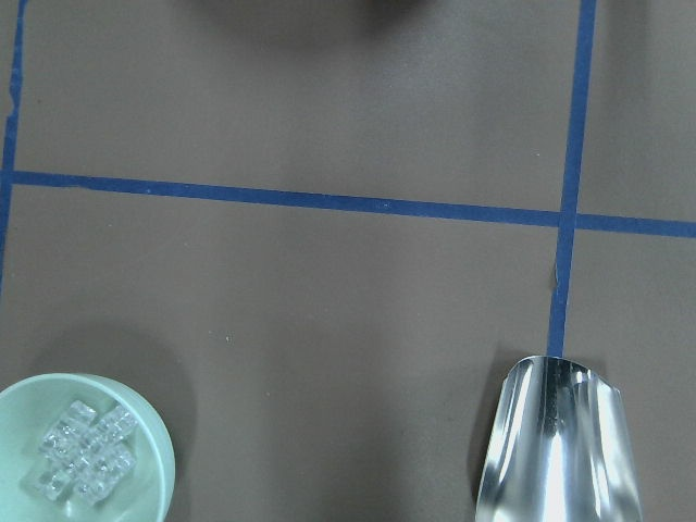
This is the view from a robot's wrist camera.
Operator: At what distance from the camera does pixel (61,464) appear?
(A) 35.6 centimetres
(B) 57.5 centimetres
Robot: (A)
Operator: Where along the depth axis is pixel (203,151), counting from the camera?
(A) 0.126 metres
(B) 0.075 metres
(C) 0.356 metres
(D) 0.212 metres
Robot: (C)
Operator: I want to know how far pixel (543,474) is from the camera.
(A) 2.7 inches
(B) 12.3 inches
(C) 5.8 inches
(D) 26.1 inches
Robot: (B)
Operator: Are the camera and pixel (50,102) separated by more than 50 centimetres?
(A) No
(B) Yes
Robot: (A)
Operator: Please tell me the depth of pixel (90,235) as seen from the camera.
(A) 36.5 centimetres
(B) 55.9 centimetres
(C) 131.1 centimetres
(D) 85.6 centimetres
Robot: (A)
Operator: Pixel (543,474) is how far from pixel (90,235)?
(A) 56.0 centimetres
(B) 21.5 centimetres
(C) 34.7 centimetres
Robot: (C)
